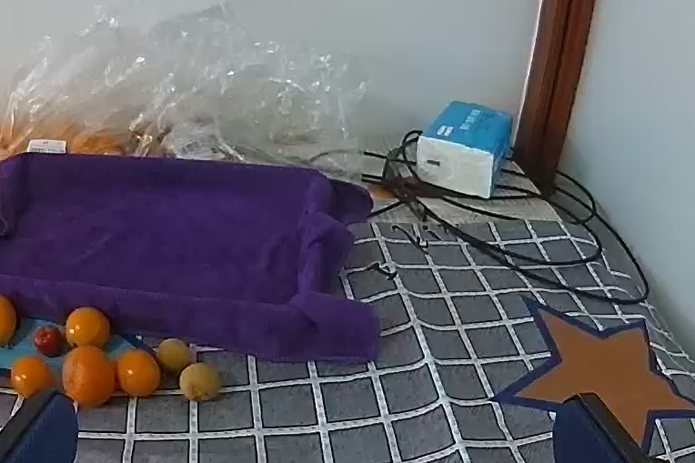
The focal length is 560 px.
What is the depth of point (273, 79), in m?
0.61
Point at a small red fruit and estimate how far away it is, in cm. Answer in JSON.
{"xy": [48, 339], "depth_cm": 37.9}
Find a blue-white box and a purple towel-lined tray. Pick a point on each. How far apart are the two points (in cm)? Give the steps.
Blue-white box: at (464, 146), depth: about 58.9 cm
Purple towel-lined tray: at (145, 237), depth: about 50.4 cm
Offset in the image plane: about 33.4 cm
Depth offset = 58.9 - 50.4 = 8.5 cm
Total distance = sqrt(offset in the image plane^2 + depth offset^2) = sqrt(33.4^2 + 8.5^2) = 34.5 cm
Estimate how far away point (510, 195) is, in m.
0.63
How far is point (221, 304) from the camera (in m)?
0.40
